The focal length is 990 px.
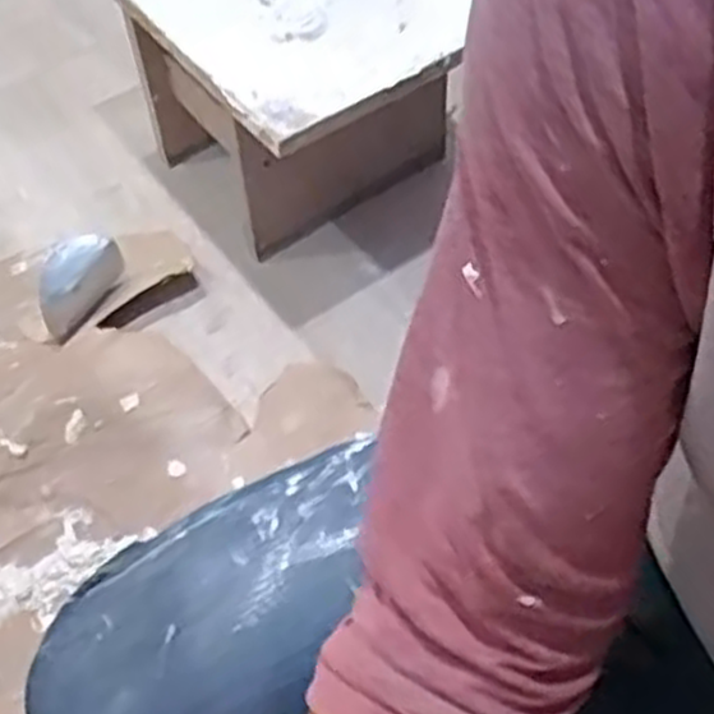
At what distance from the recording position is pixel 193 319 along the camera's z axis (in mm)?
1010

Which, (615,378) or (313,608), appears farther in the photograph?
(313,608)

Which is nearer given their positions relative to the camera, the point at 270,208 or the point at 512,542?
the point at 512,542

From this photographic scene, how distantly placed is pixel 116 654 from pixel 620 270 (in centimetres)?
38.2

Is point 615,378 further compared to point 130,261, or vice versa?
point 130,261

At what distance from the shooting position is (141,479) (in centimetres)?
89.1

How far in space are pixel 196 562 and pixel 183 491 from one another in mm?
342

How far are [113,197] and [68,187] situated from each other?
0.063 metres

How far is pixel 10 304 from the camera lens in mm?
1024

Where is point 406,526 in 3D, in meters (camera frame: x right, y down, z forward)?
(0.019, 0.065, 0.386)

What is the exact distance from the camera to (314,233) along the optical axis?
106.6 cm

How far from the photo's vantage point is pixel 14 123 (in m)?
1.236

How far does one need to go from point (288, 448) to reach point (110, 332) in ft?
0.673

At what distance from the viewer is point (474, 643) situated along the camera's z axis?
14.82 inches

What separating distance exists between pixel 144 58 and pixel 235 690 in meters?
0.713

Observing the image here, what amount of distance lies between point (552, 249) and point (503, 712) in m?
0.190

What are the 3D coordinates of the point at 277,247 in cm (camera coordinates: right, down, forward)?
(-8.5, -11.8, 105.6)

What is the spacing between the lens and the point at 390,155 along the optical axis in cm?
106.6

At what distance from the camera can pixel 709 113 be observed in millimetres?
244

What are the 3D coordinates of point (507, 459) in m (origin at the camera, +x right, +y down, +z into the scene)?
(0.049, 0.033, 0.328)

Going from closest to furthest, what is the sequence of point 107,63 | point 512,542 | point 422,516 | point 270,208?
point 512,542, point 422,516, point 270,208, point 107,63

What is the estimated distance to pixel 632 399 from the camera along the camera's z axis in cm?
30.6

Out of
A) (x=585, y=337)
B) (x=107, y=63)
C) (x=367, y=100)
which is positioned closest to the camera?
(x=585, y=337)
